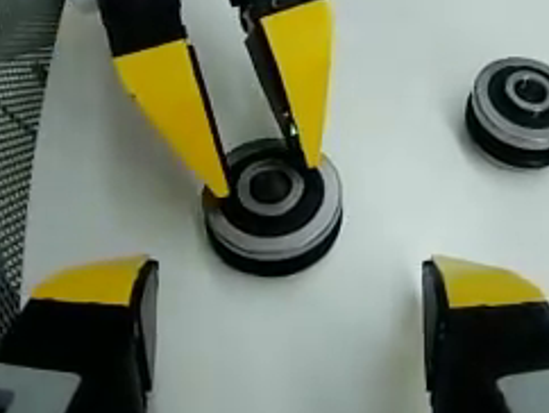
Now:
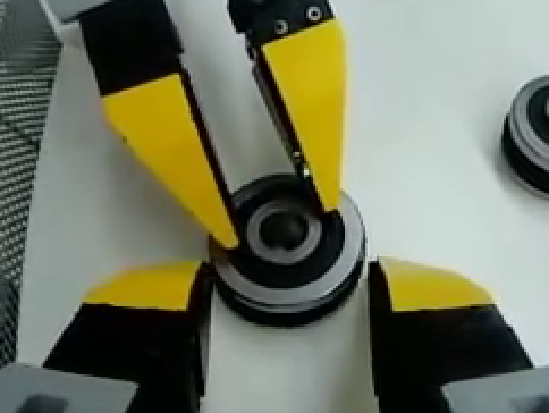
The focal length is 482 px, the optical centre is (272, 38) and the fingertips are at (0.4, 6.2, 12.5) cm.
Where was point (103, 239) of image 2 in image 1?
[102, 197]
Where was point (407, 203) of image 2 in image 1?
[379, 166]
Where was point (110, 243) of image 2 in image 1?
[108, 201]
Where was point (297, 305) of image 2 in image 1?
[280, 252]
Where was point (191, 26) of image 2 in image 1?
[191, 0]
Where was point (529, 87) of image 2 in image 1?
[491, 67]
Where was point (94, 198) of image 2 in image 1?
[93, 160]
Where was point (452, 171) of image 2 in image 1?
[419, 139]
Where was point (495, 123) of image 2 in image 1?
[459, 97]
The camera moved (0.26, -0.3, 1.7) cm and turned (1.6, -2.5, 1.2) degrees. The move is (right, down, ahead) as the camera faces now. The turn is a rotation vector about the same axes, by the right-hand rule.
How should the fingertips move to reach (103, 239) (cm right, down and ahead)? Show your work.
In image 1: (102, 197)
Lens distortion: too large to triangulate
Estimated depth ≈ 14.0 cm
Right of the camera ≈ -5.5 cm
Down from the camera ≈ 6.5 cm
From the fingertips = (right, down, depth) − fingertips = (-5.5, 6.5, 14.0) − (0.4, 6.2, 12.5) = (-5.9, 0.3, 1.5) cm
Between the fingers? no
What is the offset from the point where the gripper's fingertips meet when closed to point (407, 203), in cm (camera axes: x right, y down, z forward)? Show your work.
In image 1: (379, 166)
Lens distortion: too large to triangulate
Estimated depth ≈ 13.7 cm
Right of the camera ≈ 4.1 cm
Down from the camera ≈ 5.0 cm
From the fingertips = (right, down, depth) − fingertips = (4.1, 5.0, 13.7) − (0.4, 6.2, 12.5) = (3.7, -1.2, 1.2) cm
Between the fingers? maybe
